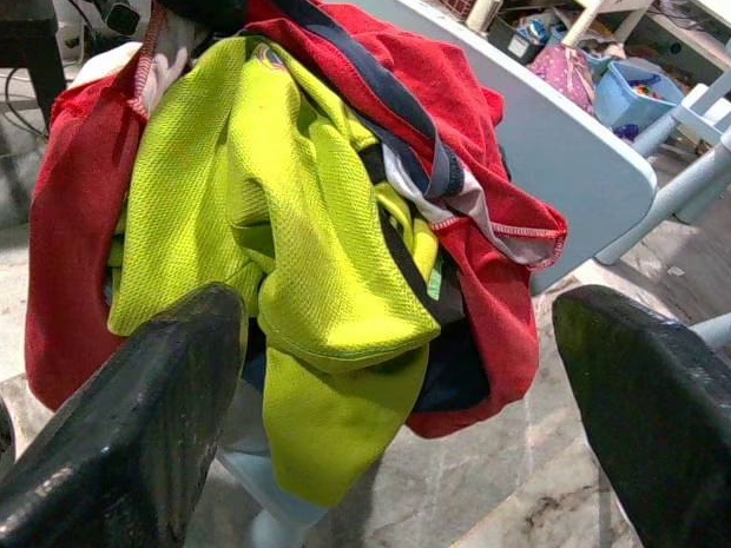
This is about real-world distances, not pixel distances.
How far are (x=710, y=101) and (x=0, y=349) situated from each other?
5.827 ft

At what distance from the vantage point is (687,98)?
4.555 feet

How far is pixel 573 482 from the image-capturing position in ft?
2.893

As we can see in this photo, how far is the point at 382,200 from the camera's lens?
9.06 inches

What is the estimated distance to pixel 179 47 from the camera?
0.741ft

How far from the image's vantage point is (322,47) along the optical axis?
23.6 centimetres

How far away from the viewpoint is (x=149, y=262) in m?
0.208

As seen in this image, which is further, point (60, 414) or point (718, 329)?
point (718, 329)

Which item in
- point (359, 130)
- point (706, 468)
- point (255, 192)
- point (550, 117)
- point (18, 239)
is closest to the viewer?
point (706, 468)

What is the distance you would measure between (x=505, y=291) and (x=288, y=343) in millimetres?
125

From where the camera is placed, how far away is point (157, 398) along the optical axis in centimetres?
6.2

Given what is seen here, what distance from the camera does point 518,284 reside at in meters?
0.272

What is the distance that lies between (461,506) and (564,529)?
0.195 metres

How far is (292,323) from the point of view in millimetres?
204

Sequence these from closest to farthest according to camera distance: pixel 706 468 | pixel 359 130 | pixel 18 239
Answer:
pixel 706 468
pixel 359 130
pixel 18 239

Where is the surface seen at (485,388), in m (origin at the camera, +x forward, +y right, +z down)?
(0.268, 0.068, 0.065)

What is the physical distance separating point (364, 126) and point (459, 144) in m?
0.052

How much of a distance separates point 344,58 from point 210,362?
199 millimetres

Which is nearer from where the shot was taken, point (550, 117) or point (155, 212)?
point (155, 212)

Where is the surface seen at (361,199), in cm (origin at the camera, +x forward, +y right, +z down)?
(22.0, -0.2, -3.4)

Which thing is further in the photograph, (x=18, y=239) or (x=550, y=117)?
(x=18, y=239)

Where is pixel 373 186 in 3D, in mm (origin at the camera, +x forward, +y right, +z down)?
(230, 4, -42)

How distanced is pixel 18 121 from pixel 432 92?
1.137m
